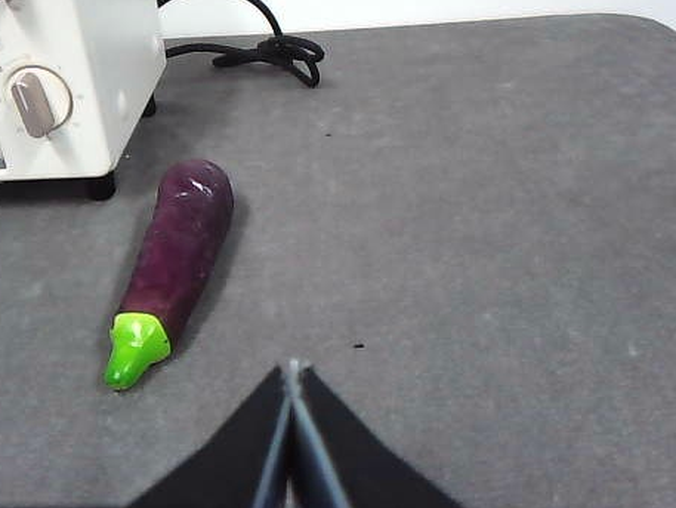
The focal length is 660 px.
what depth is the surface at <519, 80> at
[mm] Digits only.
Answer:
613
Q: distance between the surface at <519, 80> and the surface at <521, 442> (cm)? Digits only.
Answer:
42.2
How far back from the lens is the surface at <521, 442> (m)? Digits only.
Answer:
0.271
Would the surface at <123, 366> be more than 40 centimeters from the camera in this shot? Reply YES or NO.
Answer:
NO
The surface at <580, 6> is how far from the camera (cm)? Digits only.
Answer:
78.1
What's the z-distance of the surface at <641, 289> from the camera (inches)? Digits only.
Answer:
13.9
